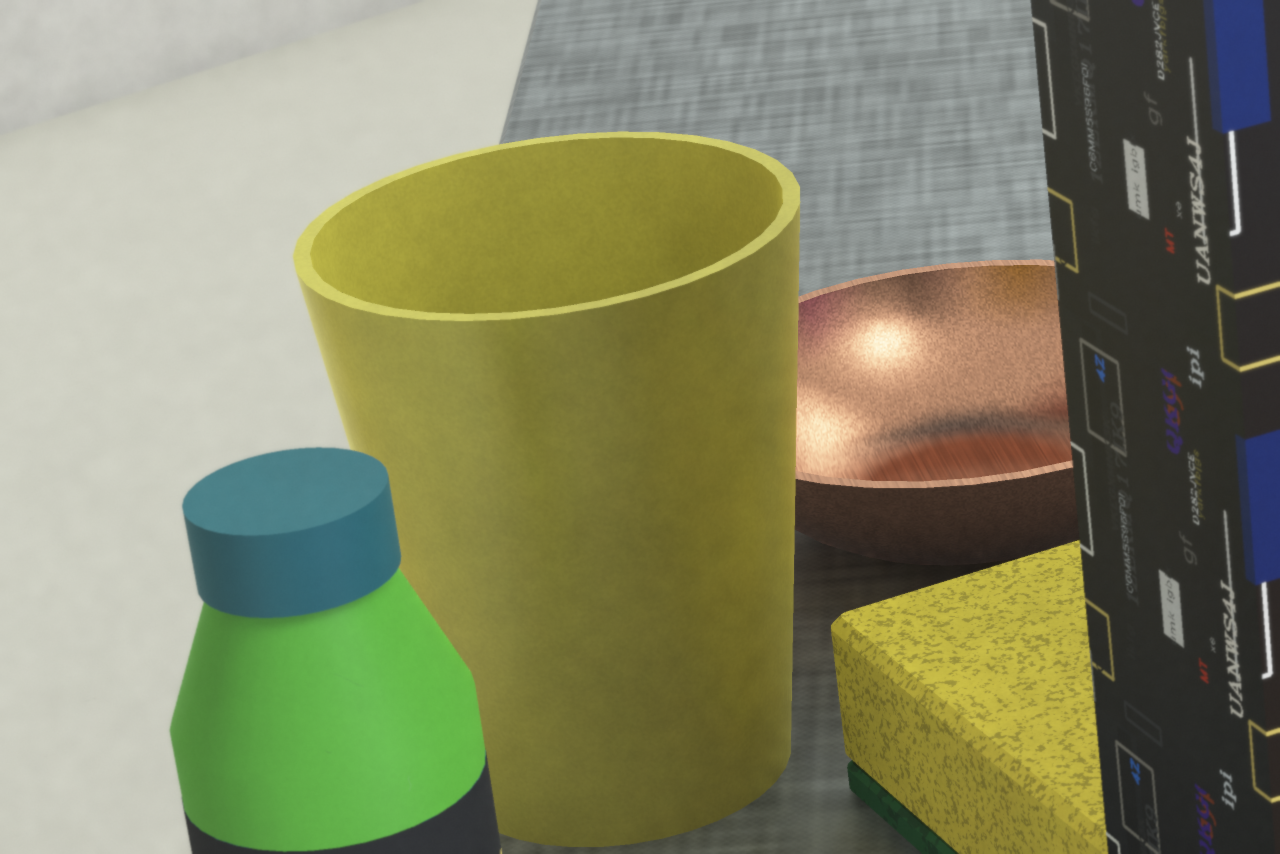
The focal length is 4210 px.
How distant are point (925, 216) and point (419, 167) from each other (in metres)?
0.266

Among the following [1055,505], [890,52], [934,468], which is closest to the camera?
[1055,505]

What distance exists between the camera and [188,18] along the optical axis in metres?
3.973

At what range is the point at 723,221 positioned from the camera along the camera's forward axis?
751 millimetres

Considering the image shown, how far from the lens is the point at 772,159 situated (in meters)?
0.738

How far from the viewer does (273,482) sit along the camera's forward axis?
610mm

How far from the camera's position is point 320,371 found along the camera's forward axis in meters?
3.260

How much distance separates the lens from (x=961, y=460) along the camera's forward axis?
85.9 centimetres

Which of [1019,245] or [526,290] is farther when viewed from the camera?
[1019,245]

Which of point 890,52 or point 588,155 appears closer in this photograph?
point 588,155

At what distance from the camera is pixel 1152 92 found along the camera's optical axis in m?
0.552

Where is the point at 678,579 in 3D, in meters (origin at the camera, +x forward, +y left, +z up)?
(0.713, -0.007, -0.026)

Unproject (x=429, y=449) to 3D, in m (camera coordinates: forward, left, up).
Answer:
(0.703, 0.035, -0.004)

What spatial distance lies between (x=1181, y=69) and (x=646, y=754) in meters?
0.222

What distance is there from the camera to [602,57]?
114.1 cm

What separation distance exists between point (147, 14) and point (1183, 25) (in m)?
3.465

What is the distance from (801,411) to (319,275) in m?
0.168
